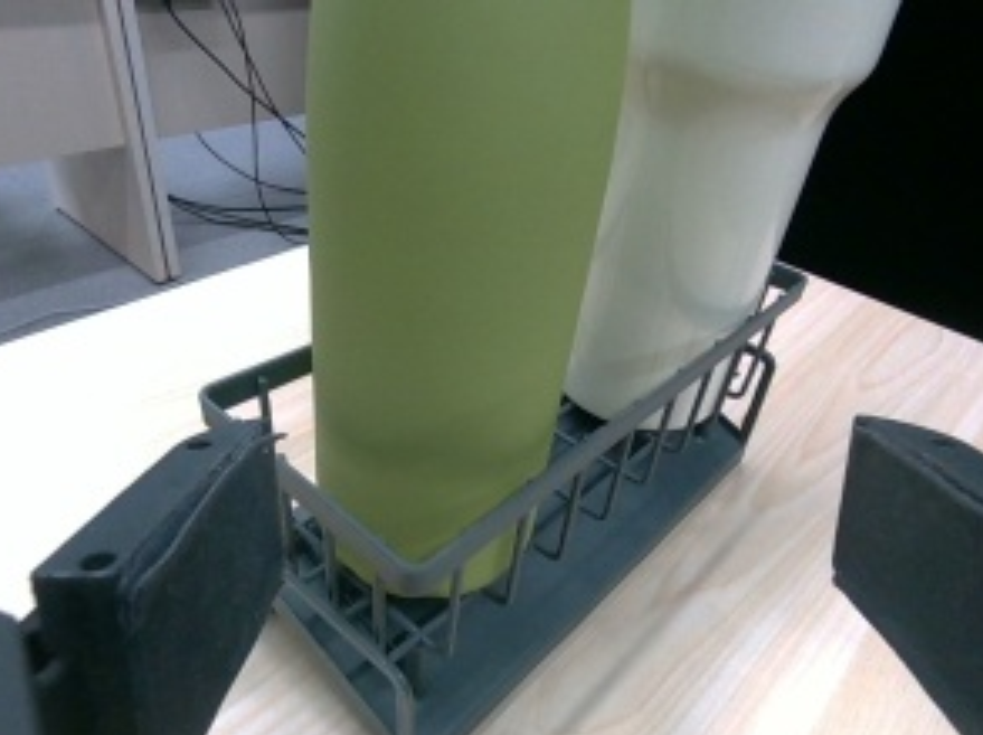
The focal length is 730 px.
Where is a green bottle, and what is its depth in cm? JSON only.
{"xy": [461, 88], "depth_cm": 13.2}
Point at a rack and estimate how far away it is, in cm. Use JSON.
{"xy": [427, 656], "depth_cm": 22.3}
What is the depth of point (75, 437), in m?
0.34
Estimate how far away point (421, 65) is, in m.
0.13
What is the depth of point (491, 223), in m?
0.15
